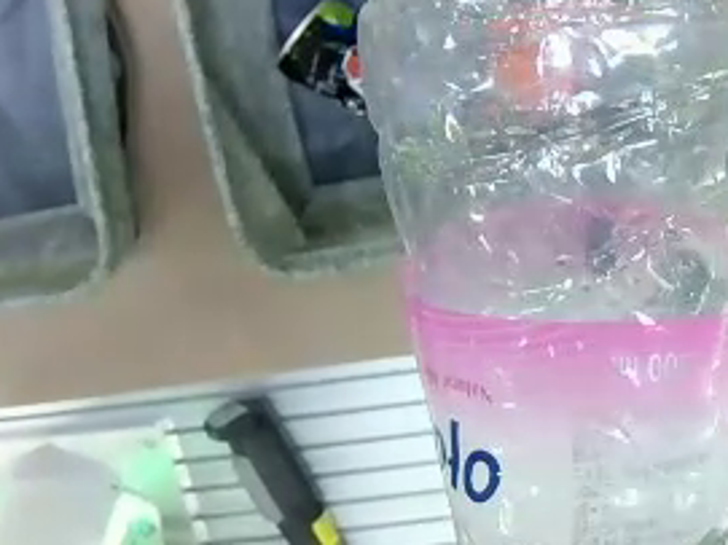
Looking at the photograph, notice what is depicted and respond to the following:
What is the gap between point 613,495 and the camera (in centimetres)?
9.3

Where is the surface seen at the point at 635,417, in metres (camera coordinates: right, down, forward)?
(0.026, 0.014, 0.089)

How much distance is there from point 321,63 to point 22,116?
8.21 inches

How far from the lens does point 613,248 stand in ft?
0.281

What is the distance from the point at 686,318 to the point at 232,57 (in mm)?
497

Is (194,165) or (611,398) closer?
(611,398)

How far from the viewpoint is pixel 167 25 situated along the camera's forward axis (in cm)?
57.2

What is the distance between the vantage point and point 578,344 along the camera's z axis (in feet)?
0.287

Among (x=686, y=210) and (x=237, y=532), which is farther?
(x=237, y=532)

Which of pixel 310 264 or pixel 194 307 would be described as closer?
pixel 310 264

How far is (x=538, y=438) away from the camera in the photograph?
0.093 m

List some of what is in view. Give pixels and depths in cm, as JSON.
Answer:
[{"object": "bottle", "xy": [570, 114], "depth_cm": 8.4}]

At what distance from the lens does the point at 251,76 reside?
0.562 metres

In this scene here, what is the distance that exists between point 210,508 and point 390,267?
1.172 ft

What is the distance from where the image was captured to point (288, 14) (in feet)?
1.827

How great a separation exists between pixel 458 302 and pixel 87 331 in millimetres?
596

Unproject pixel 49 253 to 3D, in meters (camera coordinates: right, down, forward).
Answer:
(-0.208, -0.013, 0.623)

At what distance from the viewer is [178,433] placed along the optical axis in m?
0.832
